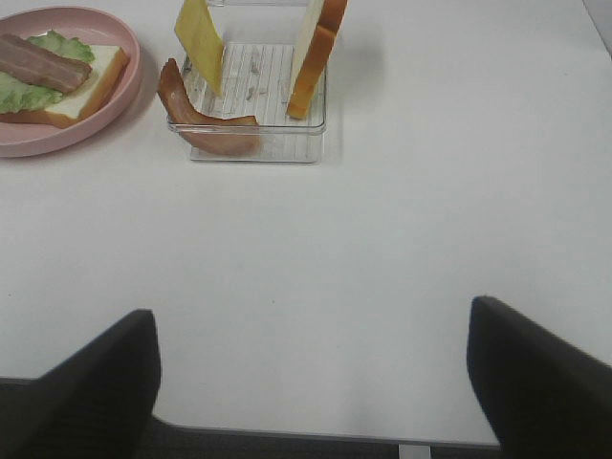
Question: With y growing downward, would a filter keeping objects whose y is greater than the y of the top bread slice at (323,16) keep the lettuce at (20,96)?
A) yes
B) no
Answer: A)

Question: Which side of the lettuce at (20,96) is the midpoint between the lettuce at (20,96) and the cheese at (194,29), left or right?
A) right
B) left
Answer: A)

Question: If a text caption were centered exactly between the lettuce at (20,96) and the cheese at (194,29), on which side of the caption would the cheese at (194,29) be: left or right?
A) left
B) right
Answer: B)

